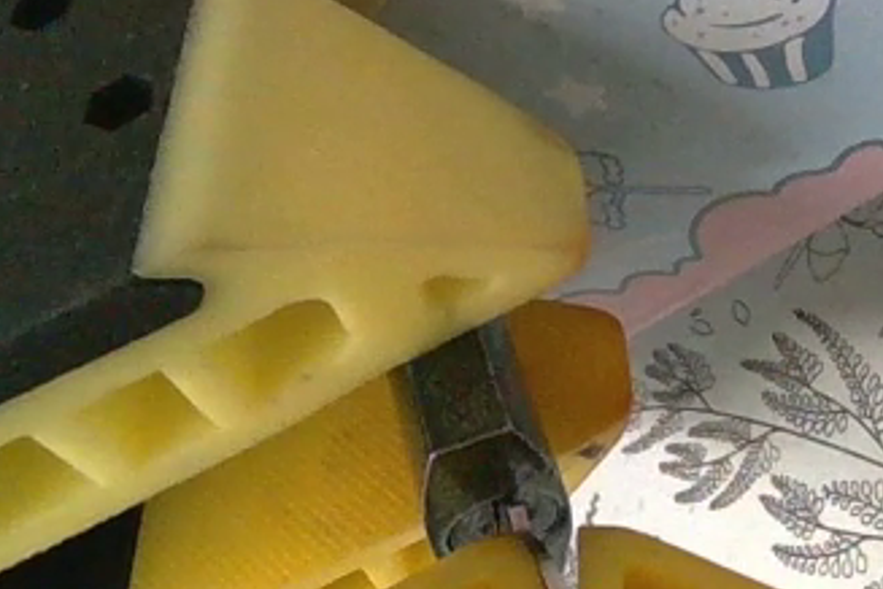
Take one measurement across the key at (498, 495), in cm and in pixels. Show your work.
Real size ≈ 1.3 cm
Opposite edges: (425, 520), (561, 475)
Apparent size = √((561 − 425)² + (520 − 475)²) = 143 px
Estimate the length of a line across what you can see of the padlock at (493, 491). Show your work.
Real size ≈ 1.2 cm
Opposite edges: (426, 515), (558, 468)
Apparent size = √((558 − 426)² + (515 − 468)²) = 140 px
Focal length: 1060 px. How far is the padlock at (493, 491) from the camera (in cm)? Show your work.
Depth = focal length × real size / apparent size = 1060 × 1.2 / 140 = 9.1 cm
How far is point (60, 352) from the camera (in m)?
0.08
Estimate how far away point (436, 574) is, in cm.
8.2
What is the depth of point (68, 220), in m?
0.08
